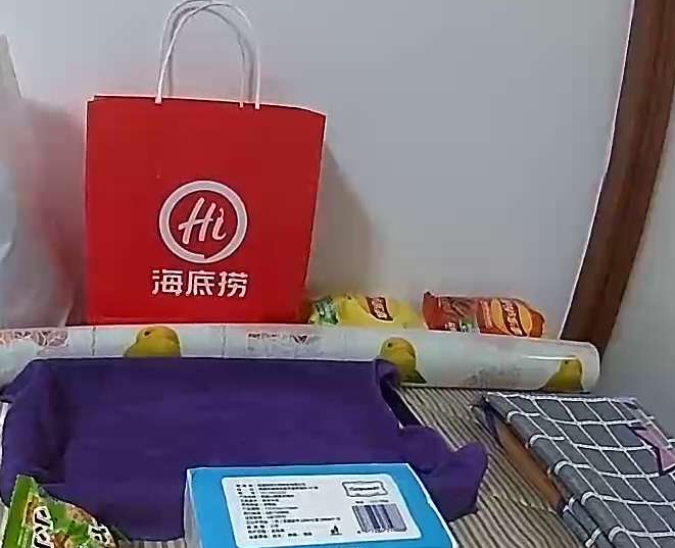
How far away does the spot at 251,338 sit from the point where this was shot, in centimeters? 60.3 cm
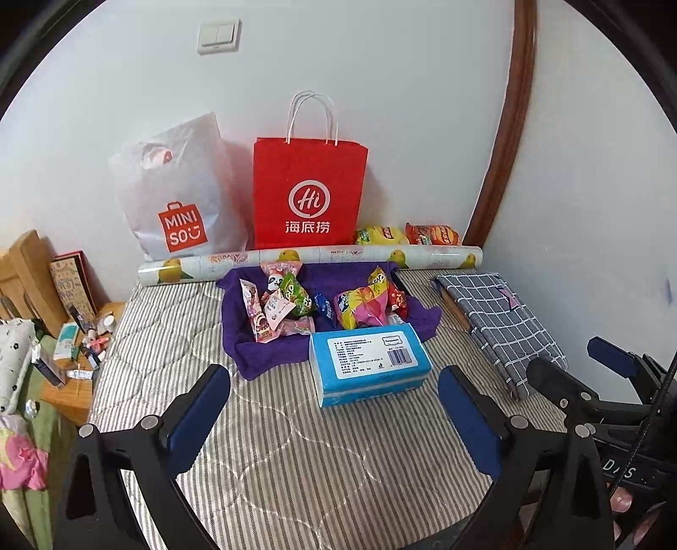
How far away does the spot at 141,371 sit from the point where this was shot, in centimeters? 31.7 cm
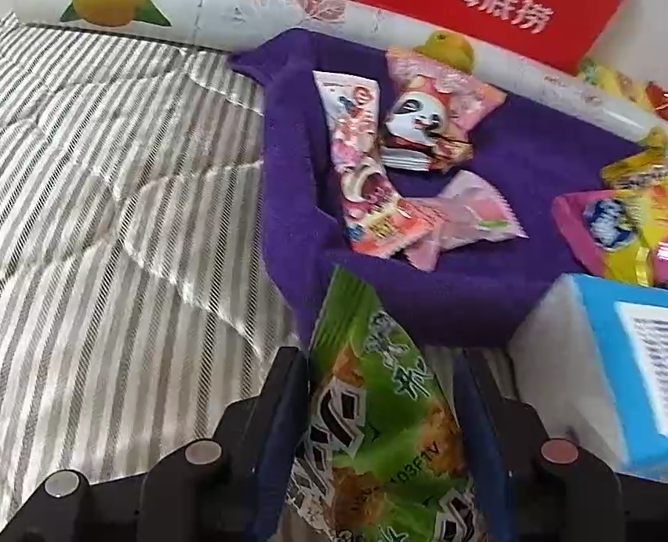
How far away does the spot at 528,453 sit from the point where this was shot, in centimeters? 7.7 cm
